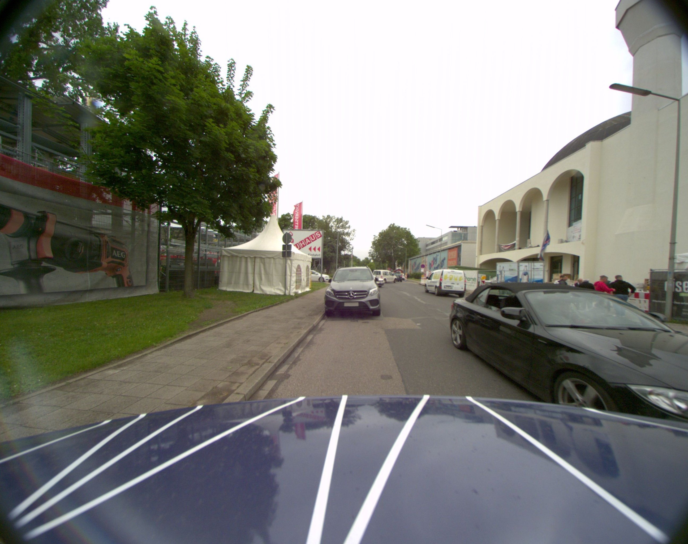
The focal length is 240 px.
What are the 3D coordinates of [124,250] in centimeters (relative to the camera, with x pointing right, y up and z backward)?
(-812, 88, -888)

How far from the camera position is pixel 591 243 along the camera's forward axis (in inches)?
712

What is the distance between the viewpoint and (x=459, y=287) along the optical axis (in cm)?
1475

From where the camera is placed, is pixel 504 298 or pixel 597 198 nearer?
pixel 504 298

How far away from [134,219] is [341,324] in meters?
8.82

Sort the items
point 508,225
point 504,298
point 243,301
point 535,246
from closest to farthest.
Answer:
point 504,298 < point 243,301 < point 535,246 < point 508,225

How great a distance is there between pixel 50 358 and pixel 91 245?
5.67 metres

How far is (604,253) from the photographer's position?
17.4 metres

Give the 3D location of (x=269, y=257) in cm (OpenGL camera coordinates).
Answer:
(-400, 89, -1278)

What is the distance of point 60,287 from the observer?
704 cm

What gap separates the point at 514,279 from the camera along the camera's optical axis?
1740 centimetres

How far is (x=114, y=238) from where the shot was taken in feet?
27.8

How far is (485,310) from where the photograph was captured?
189 inches

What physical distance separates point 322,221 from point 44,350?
7378 centimetres

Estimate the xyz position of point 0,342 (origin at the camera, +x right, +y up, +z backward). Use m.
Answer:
(-6.19, -1.22, -4.33)

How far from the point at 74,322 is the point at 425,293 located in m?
18.3

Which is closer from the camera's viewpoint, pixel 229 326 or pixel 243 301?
pixel 229 326

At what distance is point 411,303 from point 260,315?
7.51m

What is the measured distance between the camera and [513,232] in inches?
1375

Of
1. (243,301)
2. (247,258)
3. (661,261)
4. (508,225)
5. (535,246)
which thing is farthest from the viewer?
(508,225)

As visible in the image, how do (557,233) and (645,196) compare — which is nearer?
(645,196)

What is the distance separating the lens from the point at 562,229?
75.4 ft

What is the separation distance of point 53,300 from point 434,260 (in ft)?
197
